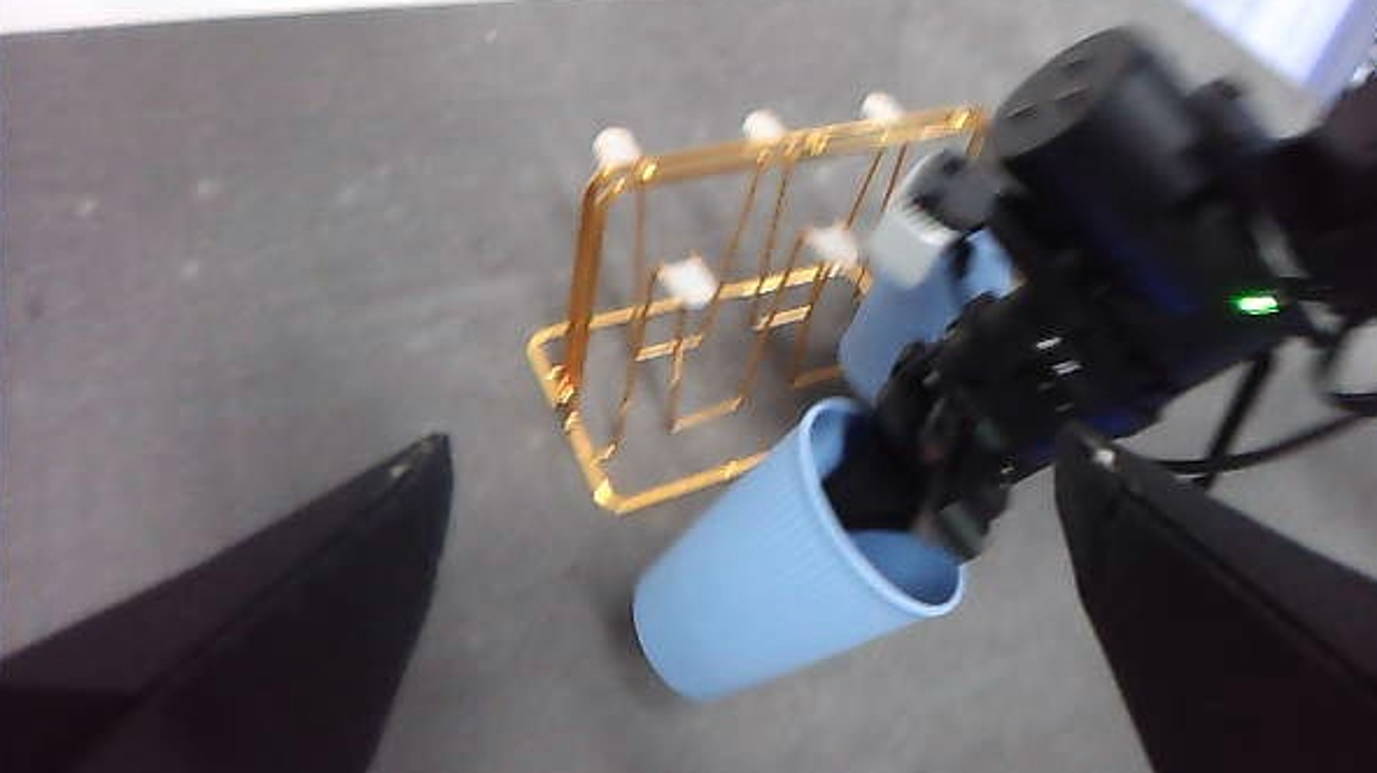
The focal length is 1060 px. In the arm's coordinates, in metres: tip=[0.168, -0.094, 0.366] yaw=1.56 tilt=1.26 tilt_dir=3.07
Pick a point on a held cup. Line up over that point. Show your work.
Held cup: at (774, 585)
Spot straight below the gripper: below the picture
Error right in the picture ≈ 0.050 m
Error up in the picture ≈ 0.129 m
Picture right, in the arm's axes = (cos(yaw), sin(yaw)) = (cos(1.56), sin(1.56)) = (0.011, 1.000)
Picture up, in the arm's axes = (-sin(yaw), cos(yaw)) = (-1.000, 0.011)
Move = error right × picture right + error up × picture up = 0.050 × (0.011, 1.000) + 0.129 × (-1.000, 0.011) = (-0.128, 0.051) m
Goal = tip + move = (0.168, -0.094) + (-0.128, 0.051) = (0.040, -0.043) m
Distance to move = √((-0.128)² + 0.051²) = 0.138 m
Lined up to begin with (within 0.02 m)? 0.138 ≥ 0.02, so no
